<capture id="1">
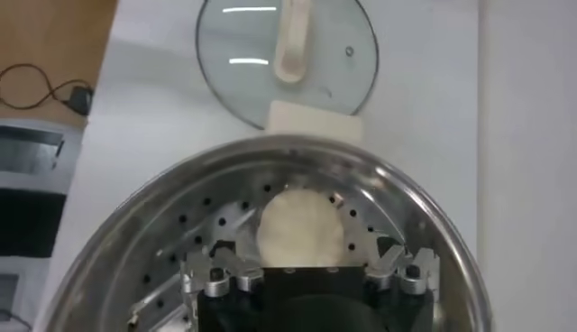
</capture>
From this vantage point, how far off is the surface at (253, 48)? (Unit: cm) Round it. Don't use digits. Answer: forty-four centimetres
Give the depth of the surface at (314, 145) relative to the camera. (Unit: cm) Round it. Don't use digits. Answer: twenty-one centimetres
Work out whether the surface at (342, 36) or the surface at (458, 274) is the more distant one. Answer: the surface at (342, 36)
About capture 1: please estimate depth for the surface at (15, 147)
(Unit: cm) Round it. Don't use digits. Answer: eighty-eight centimetres
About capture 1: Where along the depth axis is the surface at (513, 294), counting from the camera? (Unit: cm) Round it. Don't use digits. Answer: forty-two centimetres
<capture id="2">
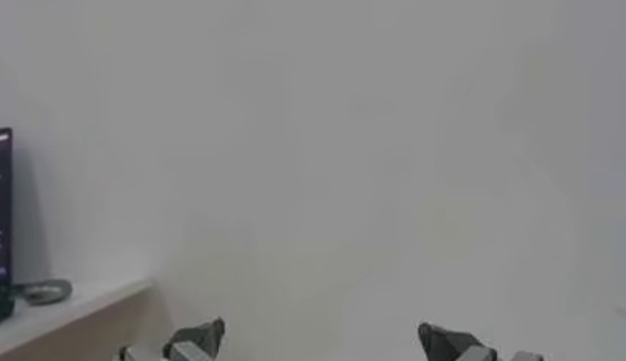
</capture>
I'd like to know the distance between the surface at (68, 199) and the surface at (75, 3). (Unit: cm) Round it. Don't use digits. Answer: thirty centimetres
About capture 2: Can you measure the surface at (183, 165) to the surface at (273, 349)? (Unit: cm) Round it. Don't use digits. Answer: thirty centimetres
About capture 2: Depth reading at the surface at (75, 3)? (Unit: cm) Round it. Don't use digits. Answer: seventy-six centimetres
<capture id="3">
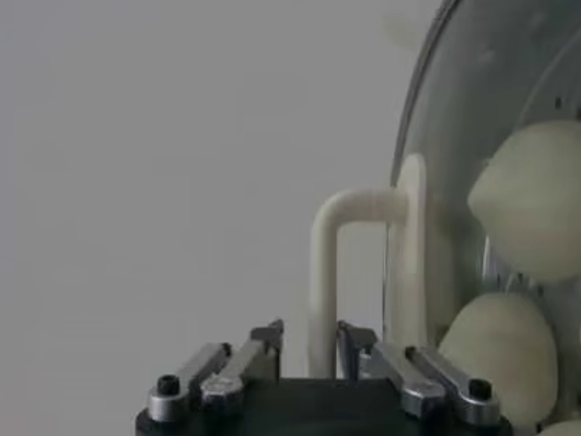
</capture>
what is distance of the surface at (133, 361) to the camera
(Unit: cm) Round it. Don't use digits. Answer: fifty-three centimetres
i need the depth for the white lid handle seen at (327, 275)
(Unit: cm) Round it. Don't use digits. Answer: twenty-two centimetres
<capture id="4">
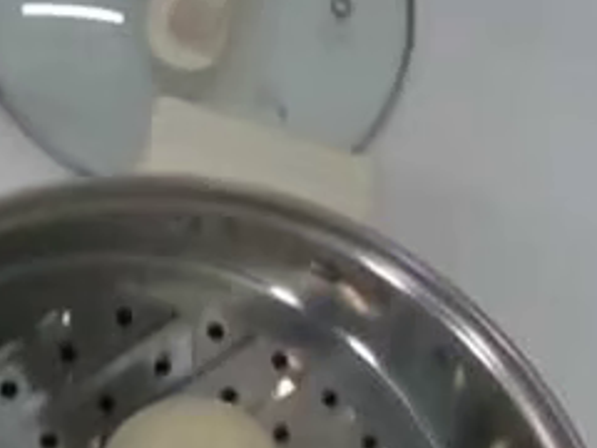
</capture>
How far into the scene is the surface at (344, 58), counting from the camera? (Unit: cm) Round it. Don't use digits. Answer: fifty-four centimetres
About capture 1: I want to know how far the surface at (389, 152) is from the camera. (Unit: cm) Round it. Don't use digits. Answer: forty-five centimetres
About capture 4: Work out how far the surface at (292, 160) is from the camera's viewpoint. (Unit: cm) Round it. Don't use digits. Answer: twenty-eight centimetres
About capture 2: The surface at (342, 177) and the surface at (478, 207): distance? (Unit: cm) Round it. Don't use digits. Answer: nineteen centimetres
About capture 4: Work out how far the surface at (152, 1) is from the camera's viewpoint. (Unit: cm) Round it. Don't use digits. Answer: forty-nine centimetres
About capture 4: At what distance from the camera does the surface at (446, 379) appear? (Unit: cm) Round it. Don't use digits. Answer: twenty-eight centimetres
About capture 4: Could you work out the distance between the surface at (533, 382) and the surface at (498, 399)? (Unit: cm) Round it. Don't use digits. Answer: one centimetre
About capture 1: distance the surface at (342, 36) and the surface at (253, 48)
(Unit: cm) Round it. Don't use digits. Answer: fourteen centimetres
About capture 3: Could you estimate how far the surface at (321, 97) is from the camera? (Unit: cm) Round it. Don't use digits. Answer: sixty centimetres
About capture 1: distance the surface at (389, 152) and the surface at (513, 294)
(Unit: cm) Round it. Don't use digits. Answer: twenty-six centimetres
